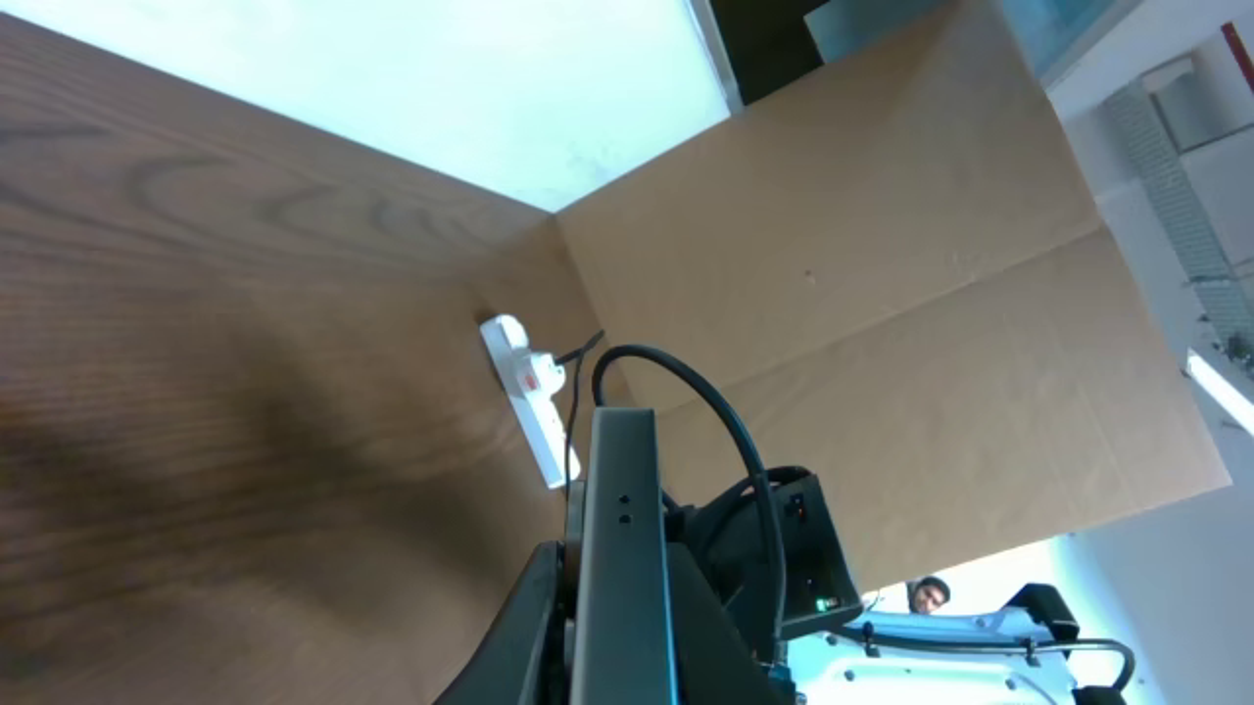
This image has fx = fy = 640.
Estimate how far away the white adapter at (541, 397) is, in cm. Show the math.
Actual span: about 16.8 cm
Edges: (505, 315), (563, 445)
Span in the image = sqrt((563 - 505)^2 + (445 - 315)^2) = 142 px
Distance from the camera = focal length * actual span / span in the image = 640 * 16.8 / 142 = 75.7 cm
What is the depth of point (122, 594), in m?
0.30
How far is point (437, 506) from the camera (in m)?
0.54
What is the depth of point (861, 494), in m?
1.02
